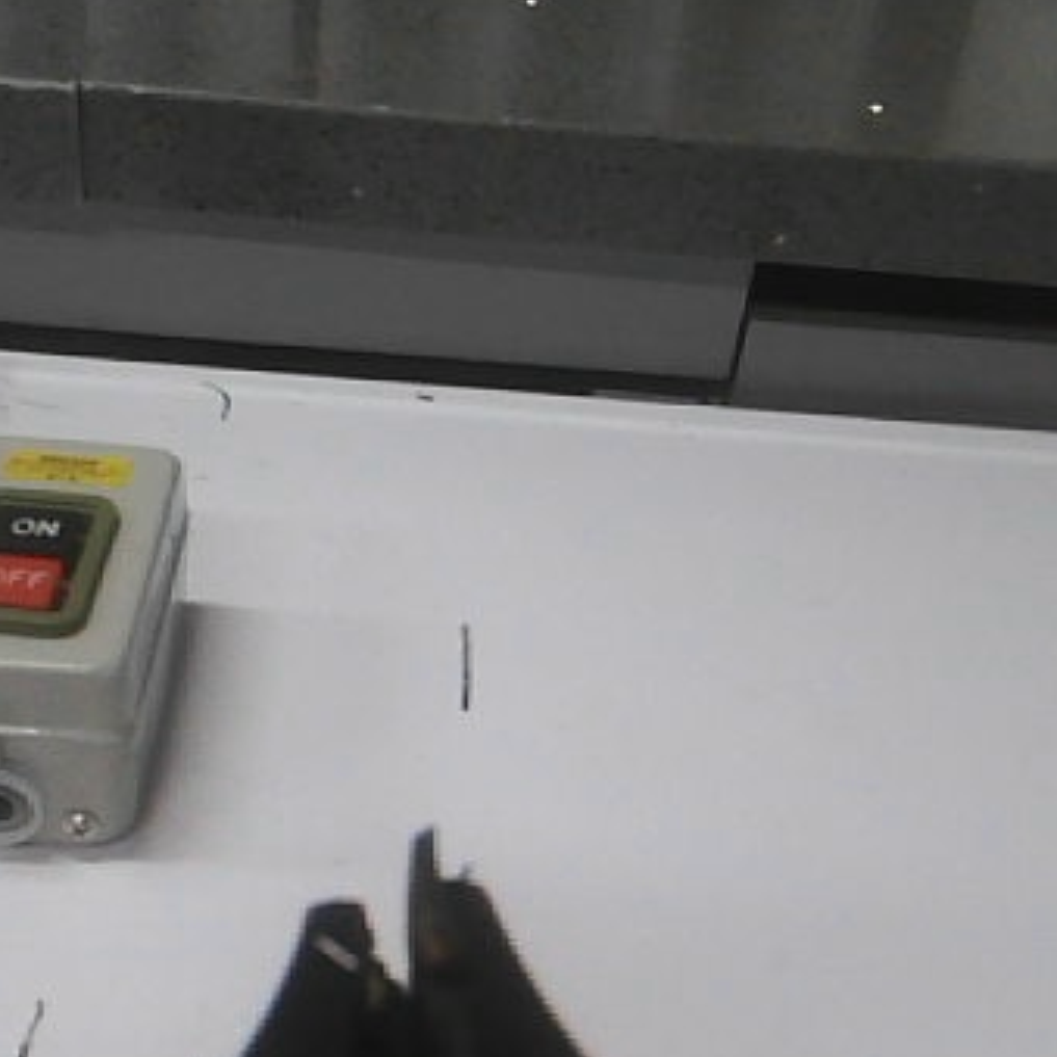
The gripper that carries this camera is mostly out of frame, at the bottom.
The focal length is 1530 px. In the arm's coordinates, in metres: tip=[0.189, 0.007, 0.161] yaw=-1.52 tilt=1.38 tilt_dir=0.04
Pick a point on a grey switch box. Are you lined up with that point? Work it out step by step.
Grey switch box: at (17, 640)
Going straight down, the gripper lands: below the picture
Offset right in the picture: about -0.073 m
Offset up in the picture: about 0.177 m
Picture right, in the arm's axes = (cos(yaw), sin(yaw)) = (cos(-1.52), sin(-1.52)) = (0.051, -0.999)
Picture up, in the arm's axes = (-sin(yaw), cos(yaw)) = (0.999, 0.051)
Move = offset right * picture right + offset up * picture up = -0.073 * (0.051, -0.999) + 0.177 * (0.999, 0.051) = (0.173, 0.082) m
New position = tip + move = (0.189, 0.007) + (0.173, 0.082) = (0.362, 0.089) m
Length of the move = sqrt(0.173^2 + 0.082^2) = 0.191 m
Lined up (within 0.02 m)? 0.191 >= 0.02, so no
